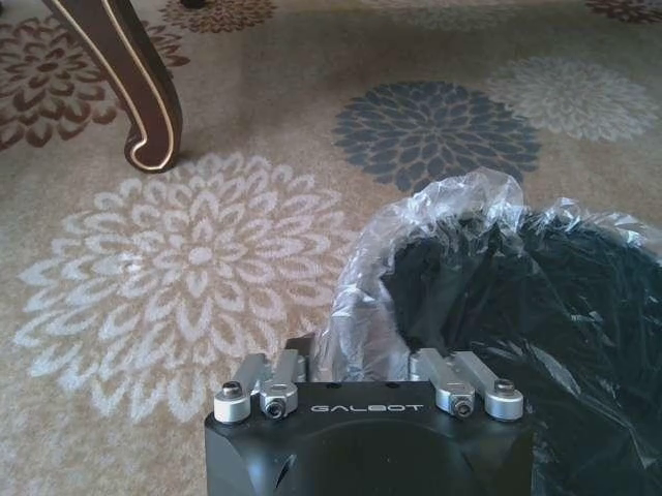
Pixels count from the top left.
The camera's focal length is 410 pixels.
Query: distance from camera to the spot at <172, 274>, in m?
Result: 0.544 m
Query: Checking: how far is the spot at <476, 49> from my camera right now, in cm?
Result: 98.2 cm
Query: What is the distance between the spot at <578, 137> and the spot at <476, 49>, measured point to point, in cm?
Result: 37.7 cm
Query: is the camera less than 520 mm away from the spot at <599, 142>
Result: No
